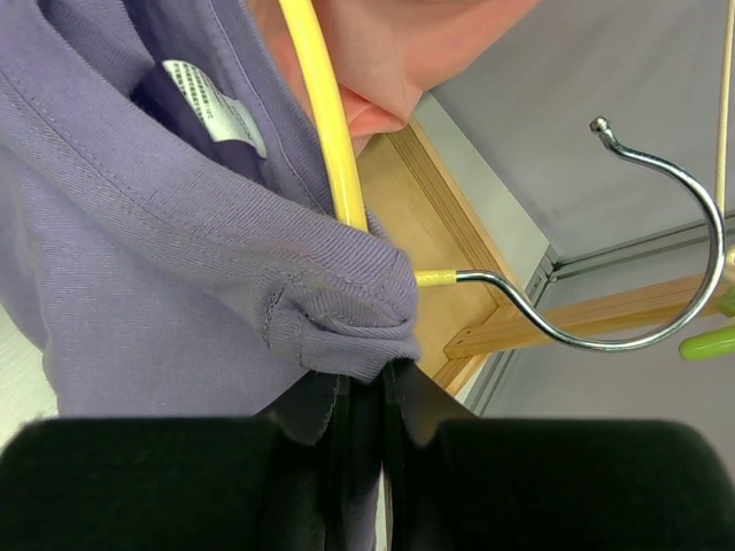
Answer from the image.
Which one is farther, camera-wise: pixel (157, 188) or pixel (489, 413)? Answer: Pixel (489, 413)
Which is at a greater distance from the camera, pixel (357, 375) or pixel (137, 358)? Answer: Pixel (137, 358)
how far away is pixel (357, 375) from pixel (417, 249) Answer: 515 millimeters
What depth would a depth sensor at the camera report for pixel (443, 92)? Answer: 708 millimeters
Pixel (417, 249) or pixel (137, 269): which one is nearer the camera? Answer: Pixel (137, 269)
